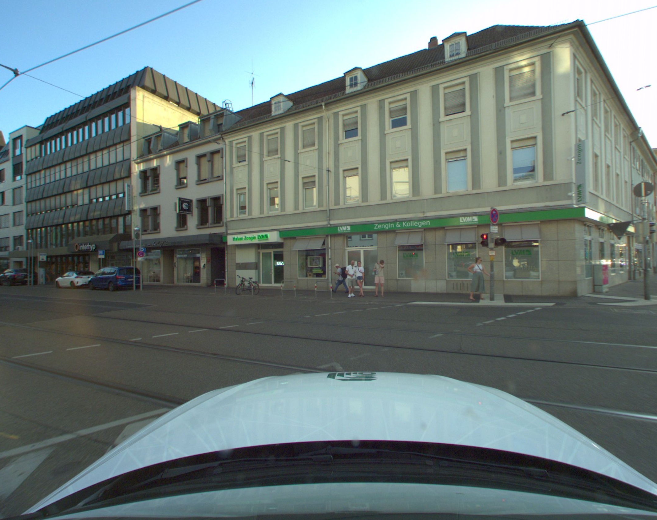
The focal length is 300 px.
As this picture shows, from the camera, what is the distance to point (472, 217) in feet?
44.2

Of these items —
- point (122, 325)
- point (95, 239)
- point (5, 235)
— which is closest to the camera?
point (122, 325)

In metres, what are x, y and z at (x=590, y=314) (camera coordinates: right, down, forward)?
(7.80, 1.61, 8.38)

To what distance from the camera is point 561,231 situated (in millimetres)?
12116

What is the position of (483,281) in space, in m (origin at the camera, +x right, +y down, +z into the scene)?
(6.53, 0.88, 12.13)

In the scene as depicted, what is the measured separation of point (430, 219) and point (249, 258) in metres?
12.6

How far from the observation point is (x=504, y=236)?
13.0 meters

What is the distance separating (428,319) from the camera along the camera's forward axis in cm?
838

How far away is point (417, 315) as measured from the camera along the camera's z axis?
9180 mm

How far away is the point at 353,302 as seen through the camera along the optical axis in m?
12.9

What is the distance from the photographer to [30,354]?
6.06 m

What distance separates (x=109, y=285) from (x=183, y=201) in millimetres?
7817

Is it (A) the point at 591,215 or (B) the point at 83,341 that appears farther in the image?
(A) the point at 591,215

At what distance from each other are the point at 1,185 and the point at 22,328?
5379 cm

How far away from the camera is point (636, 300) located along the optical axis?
11.2 metres

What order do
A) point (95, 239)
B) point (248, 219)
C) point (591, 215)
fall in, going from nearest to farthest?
1. point (591, 215)
2. point (248, 219)
3. point (95, 239)

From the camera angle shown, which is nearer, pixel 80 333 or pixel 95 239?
pixel 80 333

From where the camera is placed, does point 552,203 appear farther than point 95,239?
No

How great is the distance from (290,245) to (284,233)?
2.77 ft

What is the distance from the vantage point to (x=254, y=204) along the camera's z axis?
2102 centimetres

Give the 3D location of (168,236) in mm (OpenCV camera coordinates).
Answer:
(-13239, -1896, 25877)

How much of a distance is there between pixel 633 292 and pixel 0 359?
2241 centimetres

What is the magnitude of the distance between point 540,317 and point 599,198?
11.5 m
